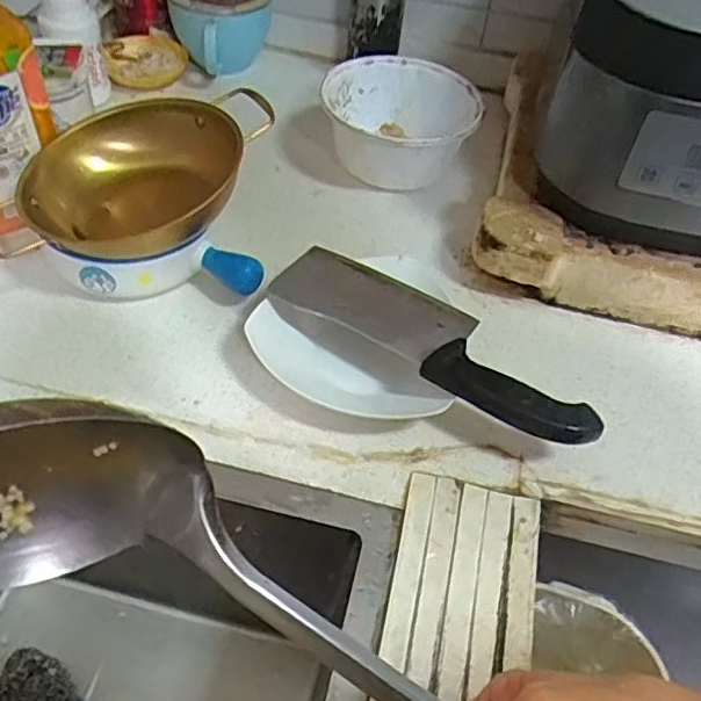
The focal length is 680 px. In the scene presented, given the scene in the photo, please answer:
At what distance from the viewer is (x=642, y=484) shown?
20.27 inches

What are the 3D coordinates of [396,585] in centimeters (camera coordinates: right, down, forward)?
(3.0, 15.4, 44.8)

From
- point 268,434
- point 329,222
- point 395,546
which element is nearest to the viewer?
point 395,546

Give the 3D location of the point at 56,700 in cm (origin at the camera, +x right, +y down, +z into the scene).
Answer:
(-23.7, 28.2, 55.2)

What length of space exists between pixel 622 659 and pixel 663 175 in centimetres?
37.6

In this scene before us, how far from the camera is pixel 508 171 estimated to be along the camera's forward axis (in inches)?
26.04

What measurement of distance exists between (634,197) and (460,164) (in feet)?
0.751

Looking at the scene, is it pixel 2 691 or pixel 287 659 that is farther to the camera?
pixel 287 659

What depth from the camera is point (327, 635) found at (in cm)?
23.8

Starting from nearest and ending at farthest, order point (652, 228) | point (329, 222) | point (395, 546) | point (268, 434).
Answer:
point (395, 546), point (268, 434), point (652, 228), point (329, 222)

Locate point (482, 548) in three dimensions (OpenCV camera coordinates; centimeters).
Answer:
(9.1, 13.6, 47.0)

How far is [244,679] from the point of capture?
0.622 m

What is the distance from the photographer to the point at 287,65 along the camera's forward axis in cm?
88.4

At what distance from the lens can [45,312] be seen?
22.58 inches

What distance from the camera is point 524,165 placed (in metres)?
0.647

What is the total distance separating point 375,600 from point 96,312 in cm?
33.1

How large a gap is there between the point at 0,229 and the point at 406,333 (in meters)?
0.392

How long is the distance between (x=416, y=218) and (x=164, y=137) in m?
0.256

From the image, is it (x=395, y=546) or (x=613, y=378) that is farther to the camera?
(x=613, y=378)

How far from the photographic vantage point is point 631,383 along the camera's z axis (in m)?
0.576

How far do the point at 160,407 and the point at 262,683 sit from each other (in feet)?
0.933

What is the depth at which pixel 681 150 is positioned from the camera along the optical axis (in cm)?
51.1

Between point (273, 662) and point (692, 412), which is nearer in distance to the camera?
point (692, 412)
